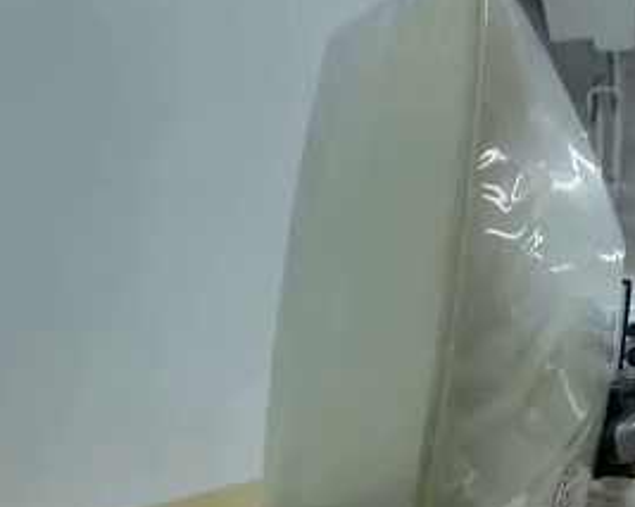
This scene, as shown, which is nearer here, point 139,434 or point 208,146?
point 139,434

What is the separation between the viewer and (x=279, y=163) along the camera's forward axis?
1.768ft

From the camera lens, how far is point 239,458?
434 mm

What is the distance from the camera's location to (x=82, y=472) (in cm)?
29.4

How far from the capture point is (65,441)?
0.290 meters

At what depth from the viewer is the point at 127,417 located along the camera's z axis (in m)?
0.341

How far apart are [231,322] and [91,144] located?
25.2 cm

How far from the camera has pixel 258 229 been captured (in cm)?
50.3

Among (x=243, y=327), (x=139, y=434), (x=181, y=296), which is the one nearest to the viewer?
(x=139, y=434)

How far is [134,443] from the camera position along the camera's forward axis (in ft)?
1.118

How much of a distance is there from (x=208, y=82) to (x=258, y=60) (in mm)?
96

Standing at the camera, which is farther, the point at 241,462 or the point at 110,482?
the point at 241,462

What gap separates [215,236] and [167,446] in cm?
25.1

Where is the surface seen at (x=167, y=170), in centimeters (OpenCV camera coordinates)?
(-16.5, -9.6, 41.2)

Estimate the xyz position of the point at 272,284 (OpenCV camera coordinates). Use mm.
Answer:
(-64, 42, 514)

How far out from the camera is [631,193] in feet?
13.687

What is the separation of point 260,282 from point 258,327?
0.061 meters
